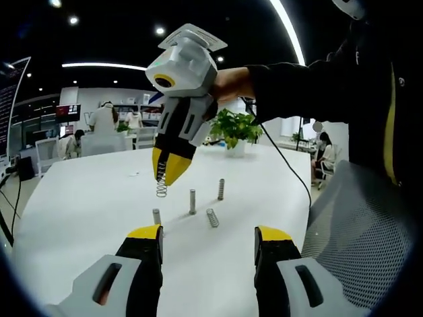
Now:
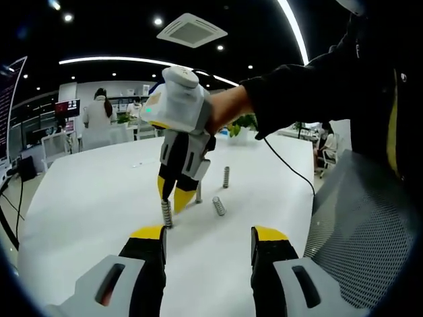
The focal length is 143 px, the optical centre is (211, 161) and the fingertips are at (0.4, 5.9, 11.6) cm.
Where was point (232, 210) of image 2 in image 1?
[226, 221]
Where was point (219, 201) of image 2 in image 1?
[213, 213]
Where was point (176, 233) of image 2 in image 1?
[170, 242]
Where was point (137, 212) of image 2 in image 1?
[131, 220]
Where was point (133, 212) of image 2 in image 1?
[128, 220]
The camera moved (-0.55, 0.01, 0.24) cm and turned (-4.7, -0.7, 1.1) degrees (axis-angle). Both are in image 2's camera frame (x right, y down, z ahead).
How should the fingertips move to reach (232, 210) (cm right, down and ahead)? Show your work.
Match in image 1: (226, 221)
Lens distortion: small
Without the rotation = (226, 221) rotated by (4.7, 0.7, -1.1) degrees = (228, 207)
Parallax in x = 228 − 232 = -4 px, too small to triangulate
Depth by eye ≈ 28.7 cm
Right of the camera ≈ 4.3 cm
Down from the camera ≈ 10.4 cm
Offset = (right, down, depth) − fingertips = (4.3, 10.4, 28.7) − (0.4, 5.9, 11.6) = (3.9, 4.5, 17.1) cm
If I closed now, would that point be between the fingertips? no
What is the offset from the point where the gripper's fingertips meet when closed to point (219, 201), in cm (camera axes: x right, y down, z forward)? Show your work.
Match in image 1: (213, 213)
Lens distortion: small
Without the rotation = (213, 213) rotated by (4.7, 0.7, -1.1) degrees = (216, 200)
Parallax in x = 216 − 219 = -3 px, too small to triangulate
Depth by eye ≈ 30.3 cm
Right of the camera ≈ 1.8 cm
Down from the camera ≈ 8.9 cm
Offset = (right, down, depth) − fingertips = (1.8, 8.9, 30.3) − (0.4, 5.9, 11.6) = (1.4, 3.0, 18.7) cm
If I closed now, would that point be between the fingertips? no
